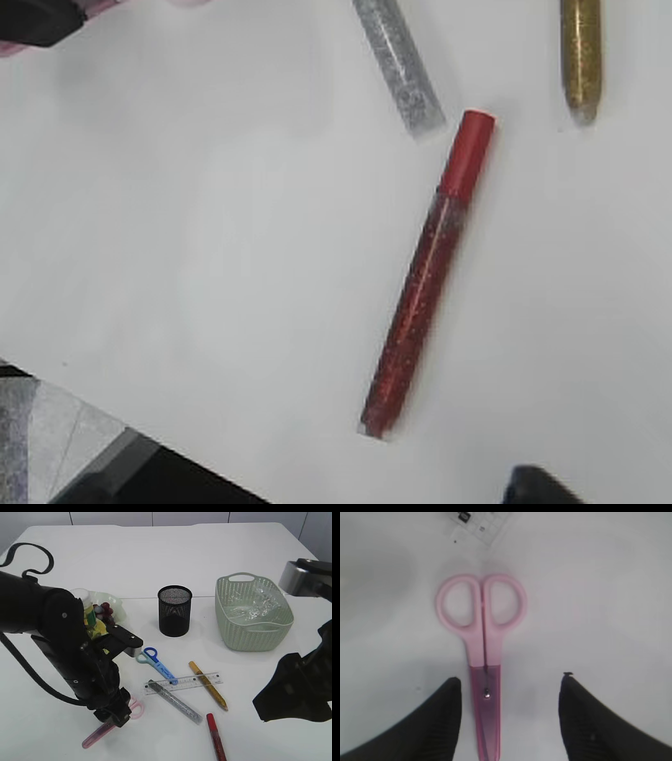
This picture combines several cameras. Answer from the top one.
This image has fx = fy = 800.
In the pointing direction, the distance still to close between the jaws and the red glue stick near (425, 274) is 18.5 centimetres.
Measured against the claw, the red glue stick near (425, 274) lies right.
